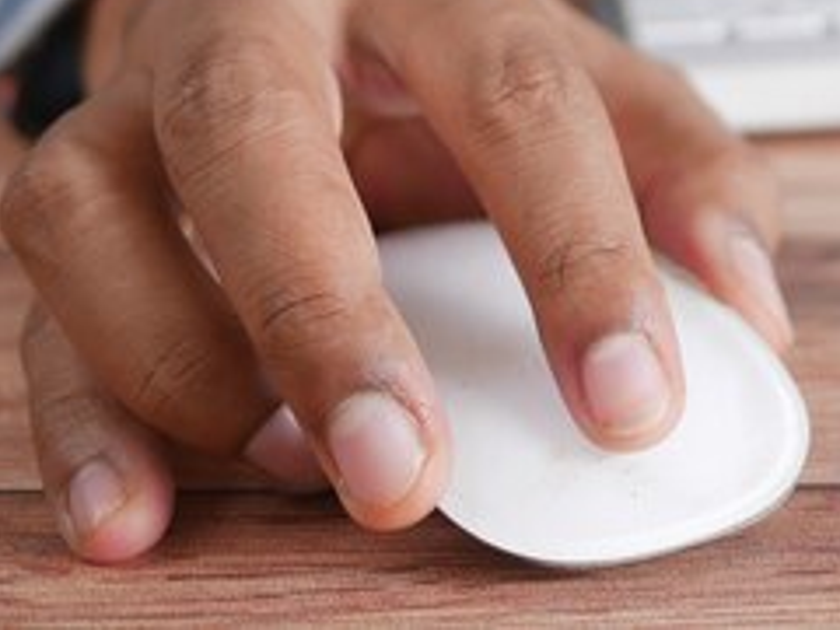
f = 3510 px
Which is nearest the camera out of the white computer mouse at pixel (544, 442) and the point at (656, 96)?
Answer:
the white computer mouse at pixel (544, 442)
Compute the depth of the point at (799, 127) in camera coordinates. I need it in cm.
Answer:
about 68 cm
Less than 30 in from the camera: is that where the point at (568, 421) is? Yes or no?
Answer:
yes
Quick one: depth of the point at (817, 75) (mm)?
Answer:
about 672 mm
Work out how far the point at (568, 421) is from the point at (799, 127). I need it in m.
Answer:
about 0.19 m
